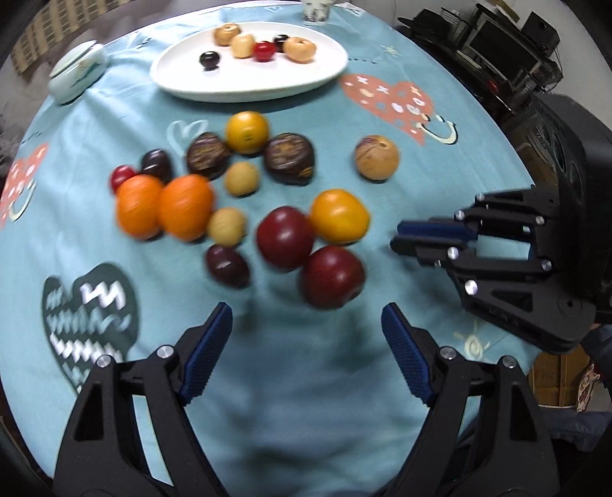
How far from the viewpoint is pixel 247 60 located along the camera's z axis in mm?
240

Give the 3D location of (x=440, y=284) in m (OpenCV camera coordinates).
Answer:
(0.114, 0.036, 0.175)

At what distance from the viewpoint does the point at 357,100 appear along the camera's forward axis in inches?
9.31

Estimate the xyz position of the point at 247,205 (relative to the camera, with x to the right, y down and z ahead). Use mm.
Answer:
(-45, -28, 174)

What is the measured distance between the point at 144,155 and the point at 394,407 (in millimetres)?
283

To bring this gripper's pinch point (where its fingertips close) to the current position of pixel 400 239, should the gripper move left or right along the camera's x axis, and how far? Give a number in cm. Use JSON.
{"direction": "right", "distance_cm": 6.5}

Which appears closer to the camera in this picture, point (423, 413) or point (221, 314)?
point (221, 314)

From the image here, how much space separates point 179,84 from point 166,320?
0.257 metres

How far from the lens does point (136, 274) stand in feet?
0.462

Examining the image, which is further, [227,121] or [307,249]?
[227,121]

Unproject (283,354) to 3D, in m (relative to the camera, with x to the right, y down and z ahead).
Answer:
(-0.015, 0.073, 0.140)

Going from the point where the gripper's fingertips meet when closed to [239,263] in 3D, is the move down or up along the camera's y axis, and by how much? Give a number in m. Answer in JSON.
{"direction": "up", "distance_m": 0.022}

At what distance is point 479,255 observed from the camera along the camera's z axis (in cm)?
19.3

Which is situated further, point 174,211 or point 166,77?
point 166,77

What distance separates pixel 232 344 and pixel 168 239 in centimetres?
8.9

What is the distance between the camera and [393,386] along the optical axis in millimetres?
140

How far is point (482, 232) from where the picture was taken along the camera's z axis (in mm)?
132

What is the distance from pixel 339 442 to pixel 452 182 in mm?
270

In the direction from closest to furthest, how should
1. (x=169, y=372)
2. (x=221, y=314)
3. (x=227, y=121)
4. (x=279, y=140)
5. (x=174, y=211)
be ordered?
(x=169, y=372) < (x=221, y=314) < (x=174, y=211) < (x=279, y=140) < (x=227, y=121)

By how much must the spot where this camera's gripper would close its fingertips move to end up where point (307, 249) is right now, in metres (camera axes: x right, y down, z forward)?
(0.001, -0.030, 0.013)

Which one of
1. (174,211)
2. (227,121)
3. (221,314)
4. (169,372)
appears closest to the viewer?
(169,372)

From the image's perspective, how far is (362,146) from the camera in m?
0.180

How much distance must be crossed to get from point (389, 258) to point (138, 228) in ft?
0.611

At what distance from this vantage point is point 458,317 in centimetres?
16.5

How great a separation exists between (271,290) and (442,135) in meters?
0.279

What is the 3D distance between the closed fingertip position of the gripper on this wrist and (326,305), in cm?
1.3

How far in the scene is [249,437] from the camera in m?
0.113
